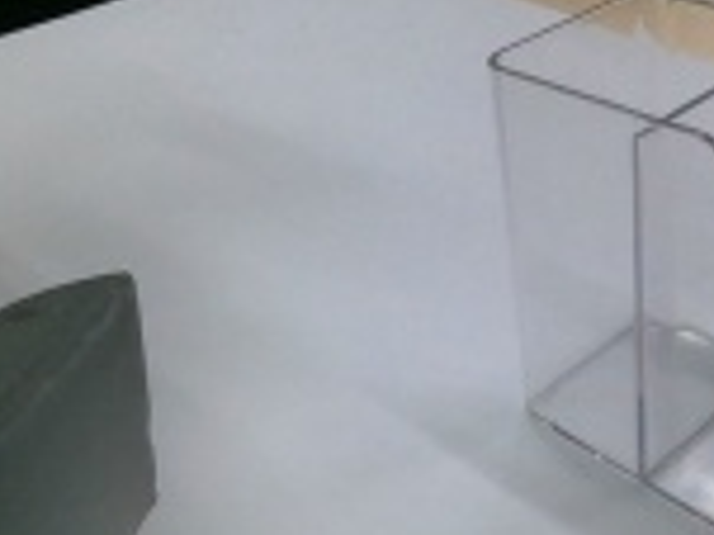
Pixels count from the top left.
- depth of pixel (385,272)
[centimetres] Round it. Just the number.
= 34
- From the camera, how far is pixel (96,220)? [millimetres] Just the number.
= 400
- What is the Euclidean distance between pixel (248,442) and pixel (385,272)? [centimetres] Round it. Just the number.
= 8
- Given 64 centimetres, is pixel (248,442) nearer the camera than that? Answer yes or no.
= Yes.
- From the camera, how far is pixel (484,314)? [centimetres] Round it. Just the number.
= 31
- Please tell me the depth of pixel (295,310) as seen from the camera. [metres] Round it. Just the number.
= 0.33
